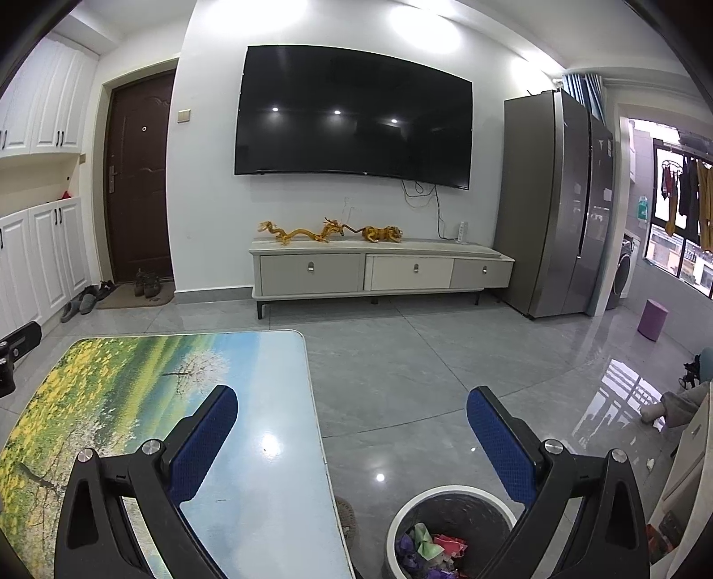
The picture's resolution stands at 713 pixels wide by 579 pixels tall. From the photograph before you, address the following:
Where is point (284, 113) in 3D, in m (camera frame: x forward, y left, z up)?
(1.322, 0.407, 1.024)

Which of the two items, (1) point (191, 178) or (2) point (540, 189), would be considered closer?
(1) point (191, 178)

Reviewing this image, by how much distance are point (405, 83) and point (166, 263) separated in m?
2.334

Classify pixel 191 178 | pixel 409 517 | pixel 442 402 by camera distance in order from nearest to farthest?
1. pixel 409 517
2. pixel 442 402
3. pixel 191 178

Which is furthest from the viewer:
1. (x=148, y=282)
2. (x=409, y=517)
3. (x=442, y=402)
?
(x=148, y=282)

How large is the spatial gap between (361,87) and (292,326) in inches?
59.09

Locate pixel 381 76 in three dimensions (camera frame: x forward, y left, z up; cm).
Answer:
(135.3, -16.1, 135.5)

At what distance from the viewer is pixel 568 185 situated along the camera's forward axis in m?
1.367

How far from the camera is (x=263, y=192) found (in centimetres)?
152.9

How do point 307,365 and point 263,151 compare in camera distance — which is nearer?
point 307,365

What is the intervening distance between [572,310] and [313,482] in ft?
8.175

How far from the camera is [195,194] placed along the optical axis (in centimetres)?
141.9

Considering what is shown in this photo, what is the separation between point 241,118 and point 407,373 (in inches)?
63.57

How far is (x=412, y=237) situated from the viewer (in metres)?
1.894

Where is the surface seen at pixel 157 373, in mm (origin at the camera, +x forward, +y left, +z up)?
(360, 336, -135)

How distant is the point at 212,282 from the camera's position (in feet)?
5.430

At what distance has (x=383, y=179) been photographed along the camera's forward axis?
168.9cm

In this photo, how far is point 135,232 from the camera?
183.1cm

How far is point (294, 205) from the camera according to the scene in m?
1.604

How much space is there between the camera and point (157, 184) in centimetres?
175.8

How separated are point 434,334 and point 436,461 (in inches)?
33.64

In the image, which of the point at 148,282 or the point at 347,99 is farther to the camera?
the point at 148,282

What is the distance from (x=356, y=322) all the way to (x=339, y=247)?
1.428ft
